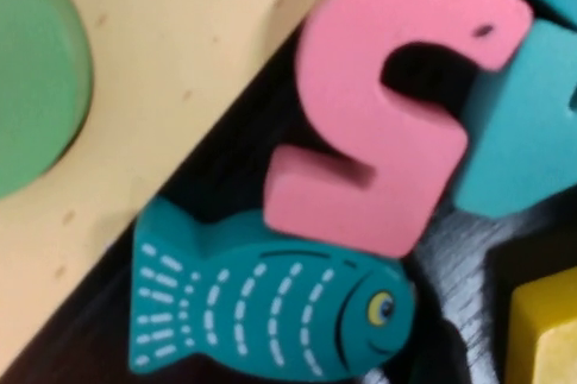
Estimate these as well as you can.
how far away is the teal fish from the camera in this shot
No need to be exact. Approx. 10 centimeters.
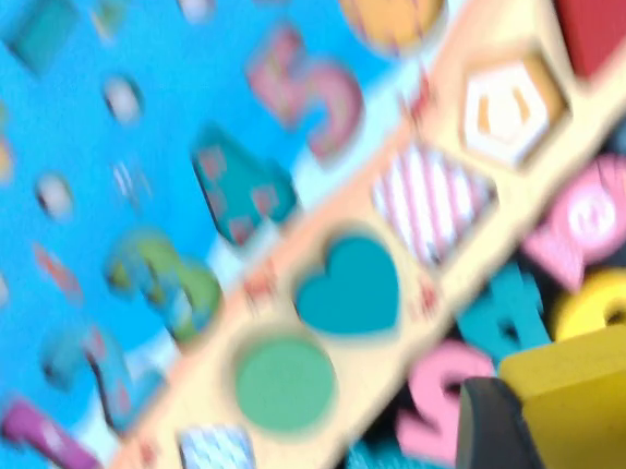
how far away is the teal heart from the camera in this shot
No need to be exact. Approx. 21 centimeters.
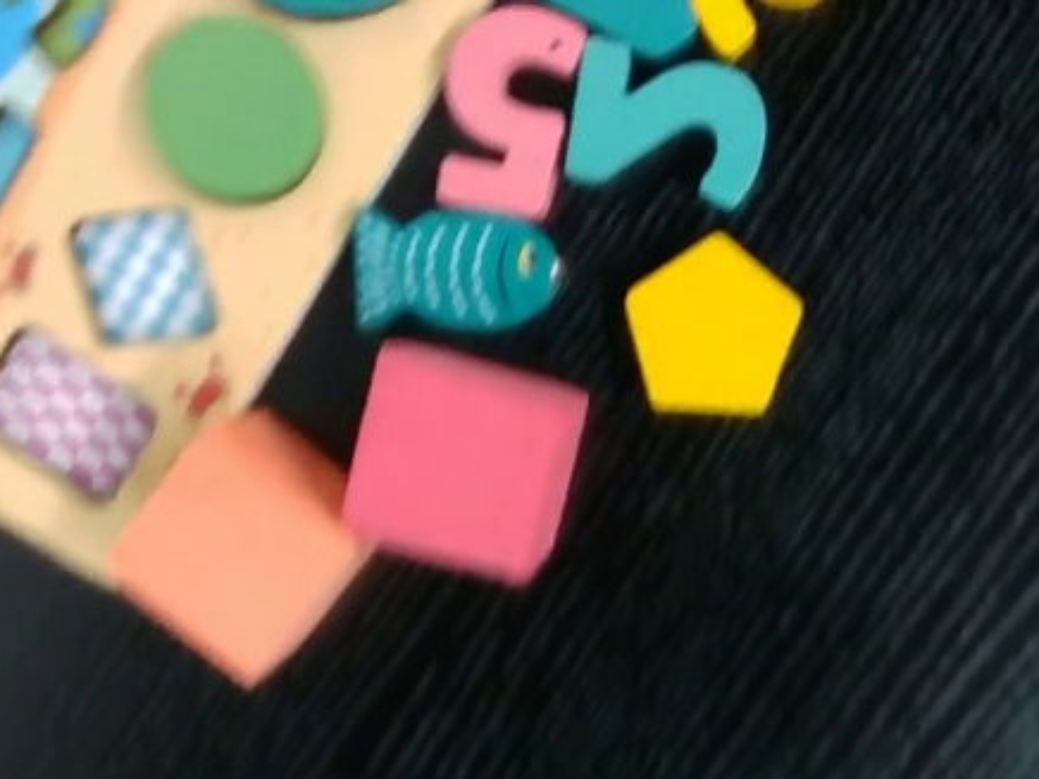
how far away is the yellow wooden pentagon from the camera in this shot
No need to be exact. Approx. 27 centimeters.
